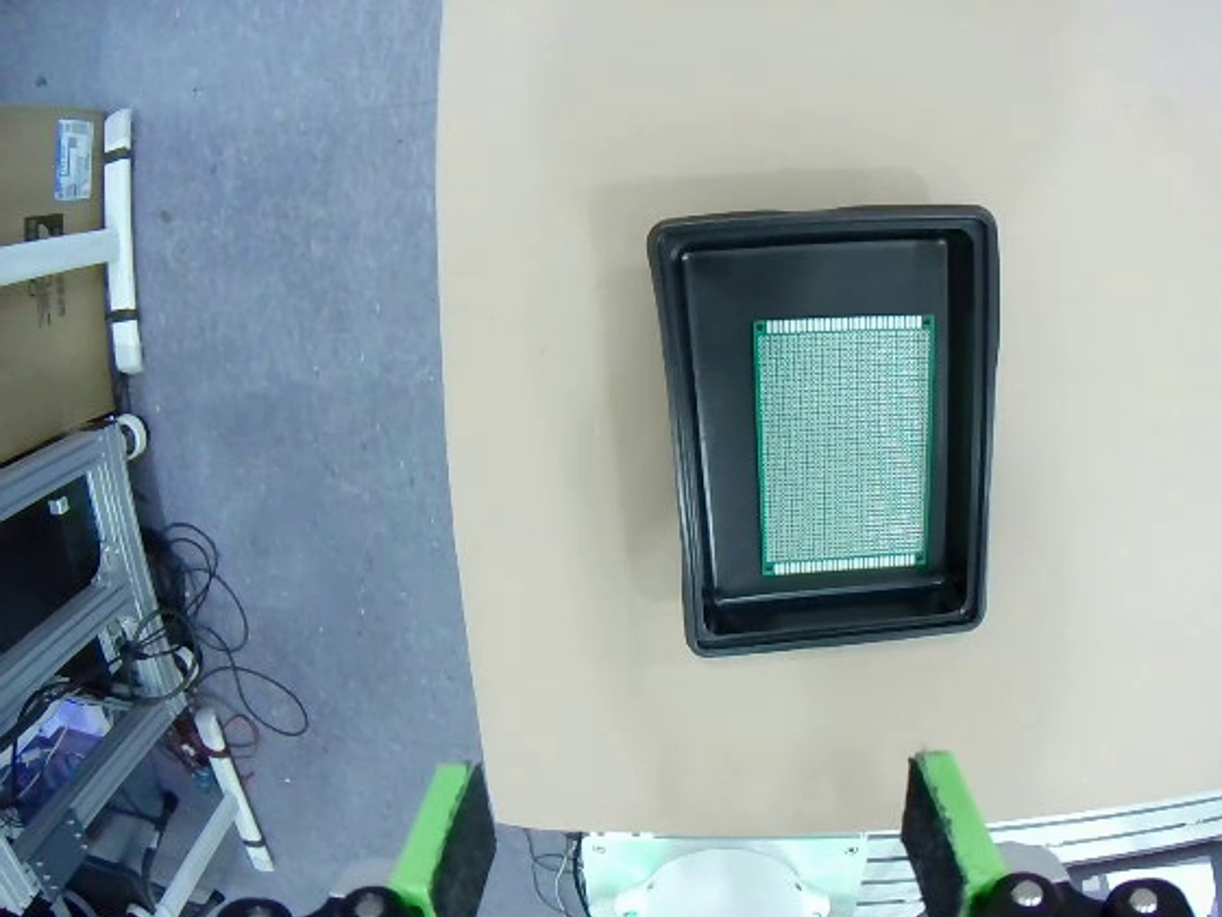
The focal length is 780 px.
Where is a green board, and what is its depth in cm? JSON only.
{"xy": [844, 382], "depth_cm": 33.8}
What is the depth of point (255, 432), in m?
1.261
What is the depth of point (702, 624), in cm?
34.9
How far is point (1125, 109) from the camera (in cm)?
28.7
